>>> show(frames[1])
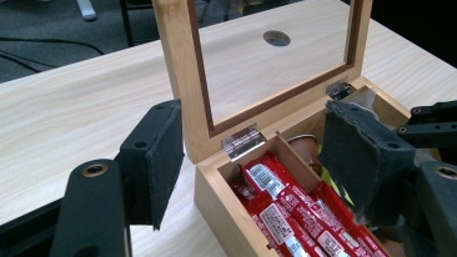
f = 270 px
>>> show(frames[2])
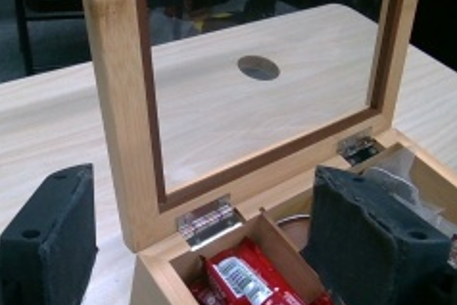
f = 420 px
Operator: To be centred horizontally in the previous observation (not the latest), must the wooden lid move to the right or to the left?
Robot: left
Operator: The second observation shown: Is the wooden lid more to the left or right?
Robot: left
